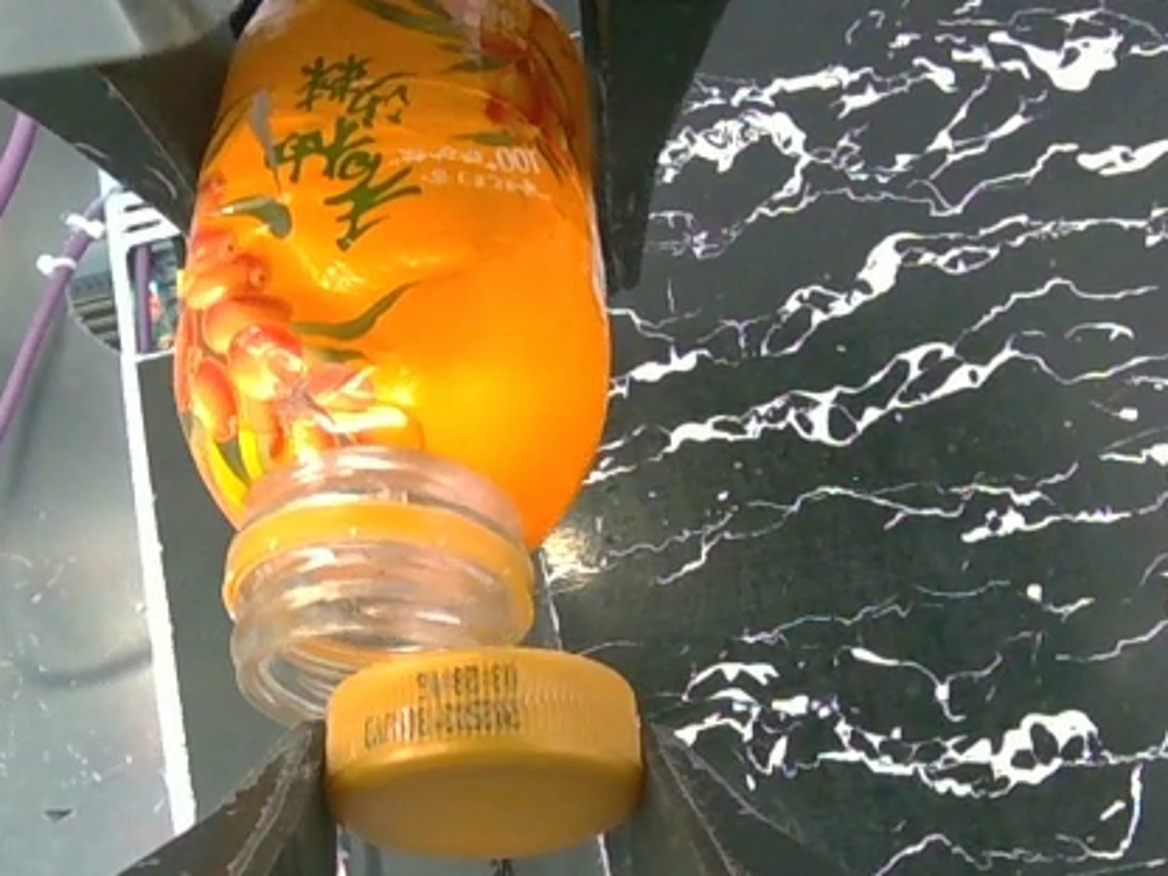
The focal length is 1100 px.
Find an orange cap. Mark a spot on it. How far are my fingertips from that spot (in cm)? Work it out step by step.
Where the fingertips would meet: at (489, 739), depth ≈ 14.9 cm
Orange cap: at (481, 753), depth ≈ 11.9 cm
Forward = object depth - fingertip depth = 11.9 - 14.9 = -3.0 cm
Right of the fingertips ≈ 0.0 cm
Down from the fingertips ≈ -0.2 cm
Total distance = √(forward² + right² + down²) = √((-3.0)² + 0.0² + (-0.2)²) = 3.0 cm
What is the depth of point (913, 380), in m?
0.477
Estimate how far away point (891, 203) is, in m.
0.496
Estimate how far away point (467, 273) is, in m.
0.142
